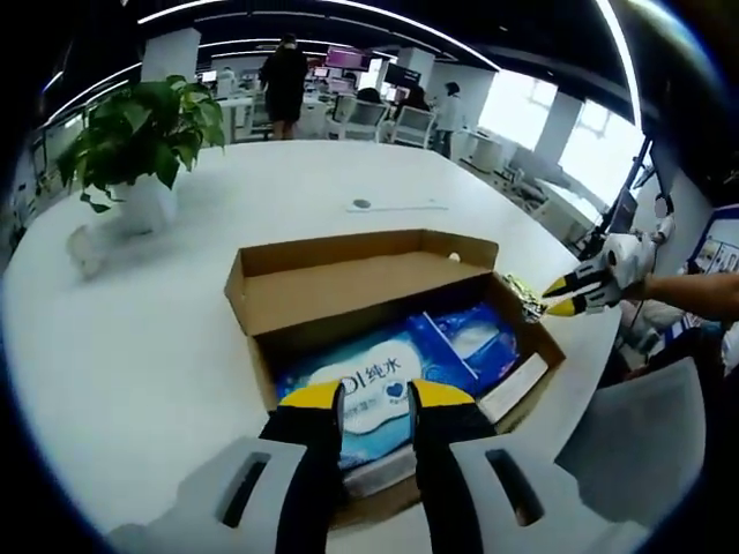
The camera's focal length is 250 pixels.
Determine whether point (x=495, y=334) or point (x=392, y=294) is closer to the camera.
point (x=392, y=294)
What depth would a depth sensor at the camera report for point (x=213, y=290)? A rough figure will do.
about 28 cm
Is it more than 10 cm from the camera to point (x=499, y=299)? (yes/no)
yes
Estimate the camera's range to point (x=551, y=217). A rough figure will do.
about 215 cm
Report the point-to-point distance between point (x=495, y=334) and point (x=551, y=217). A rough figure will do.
about 267 cm
